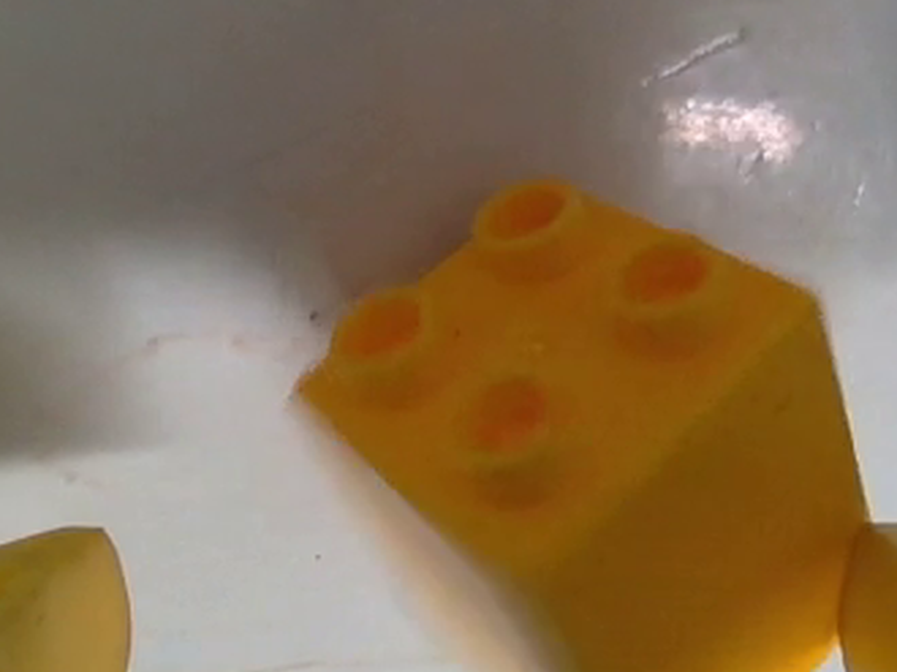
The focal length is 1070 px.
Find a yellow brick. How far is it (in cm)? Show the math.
Pixel: (585, 485)
Opposite edges: (492, 584), (825, 326)
Span in pixels = sqrt((825 - 492)^2 + (584 - 326)^2) = 421 px
Actual span ≈ 3.0 cm
Distance from the camera = focal length * actual span / span in pixels = 1070 * 3.0 / 421 = 7.6 cm
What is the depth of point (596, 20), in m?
0.095
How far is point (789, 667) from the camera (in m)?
0.090
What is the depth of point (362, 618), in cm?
12.6
